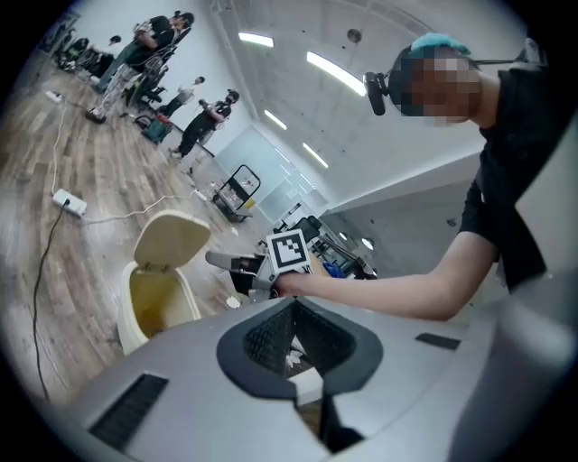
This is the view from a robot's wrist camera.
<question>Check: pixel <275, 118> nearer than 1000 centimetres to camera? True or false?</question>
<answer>True</answer>
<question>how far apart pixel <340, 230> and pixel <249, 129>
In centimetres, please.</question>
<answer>Around 665.2 centimetres</answer>
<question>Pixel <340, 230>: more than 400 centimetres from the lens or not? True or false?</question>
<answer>True</answer>
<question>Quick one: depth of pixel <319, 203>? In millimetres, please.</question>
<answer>Around 5750 millimetres</answer>
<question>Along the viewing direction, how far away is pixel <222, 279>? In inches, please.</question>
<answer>Around 43.2 inches</answer>
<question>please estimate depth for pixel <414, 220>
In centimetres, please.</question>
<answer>Around 306.1 centimetres</answer>
